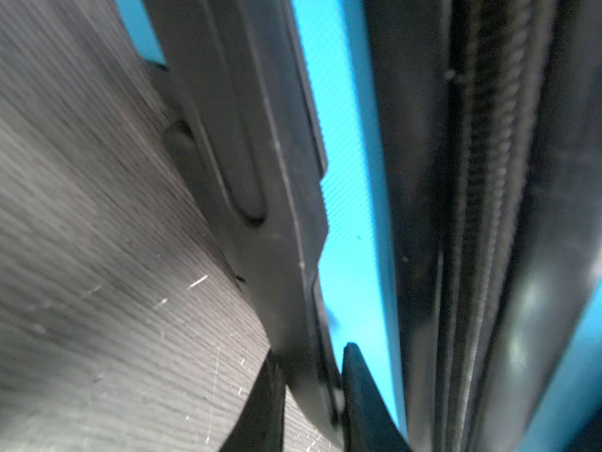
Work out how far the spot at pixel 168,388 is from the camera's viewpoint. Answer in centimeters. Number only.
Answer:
11.8
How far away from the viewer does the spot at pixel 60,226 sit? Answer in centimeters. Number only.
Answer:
8.2
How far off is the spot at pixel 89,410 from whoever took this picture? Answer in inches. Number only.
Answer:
3.7
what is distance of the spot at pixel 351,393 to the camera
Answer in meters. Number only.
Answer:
0.072
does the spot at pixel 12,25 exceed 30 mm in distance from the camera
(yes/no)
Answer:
yes
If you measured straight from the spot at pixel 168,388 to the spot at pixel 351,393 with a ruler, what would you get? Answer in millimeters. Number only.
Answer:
89
